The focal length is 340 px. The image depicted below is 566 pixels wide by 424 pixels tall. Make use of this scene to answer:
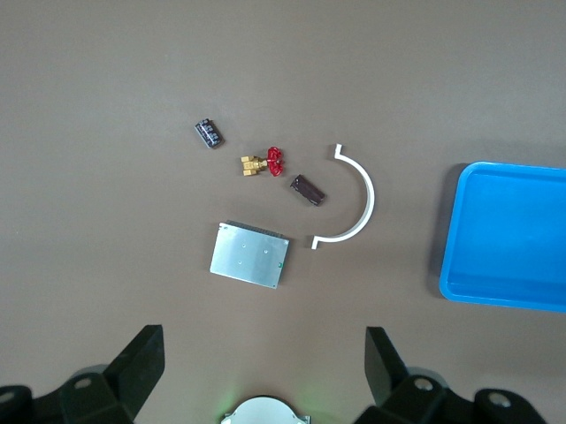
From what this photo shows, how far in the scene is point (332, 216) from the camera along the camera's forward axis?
0.654 meters

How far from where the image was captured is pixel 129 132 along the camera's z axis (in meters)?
0.639

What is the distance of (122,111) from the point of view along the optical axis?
63.2 centimetres

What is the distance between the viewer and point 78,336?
2.362ft

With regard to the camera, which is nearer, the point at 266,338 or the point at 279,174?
the point at 279,174

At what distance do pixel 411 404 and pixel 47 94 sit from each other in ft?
2.529

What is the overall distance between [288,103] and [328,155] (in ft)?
0.389

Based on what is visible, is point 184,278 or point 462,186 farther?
point 184,278

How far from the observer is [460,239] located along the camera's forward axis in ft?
2.127

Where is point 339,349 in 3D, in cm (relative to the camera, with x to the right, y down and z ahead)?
(11.0, 27.5, 70.3)

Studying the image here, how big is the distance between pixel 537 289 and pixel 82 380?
0.787 m

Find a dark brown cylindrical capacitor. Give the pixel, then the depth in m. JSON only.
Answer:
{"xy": [306, 190], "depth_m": 0.629}

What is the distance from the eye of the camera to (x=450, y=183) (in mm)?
633

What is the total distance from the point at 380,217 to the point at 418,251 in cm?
10.1

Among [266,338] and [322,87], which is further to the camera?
[266,338]

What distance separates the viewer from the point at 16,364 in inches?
28.98

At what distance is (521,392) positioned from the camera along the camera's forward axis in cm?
70.5

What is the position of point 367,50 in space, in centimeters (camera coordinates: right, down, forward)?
(14.3, -28.9, 59.7)
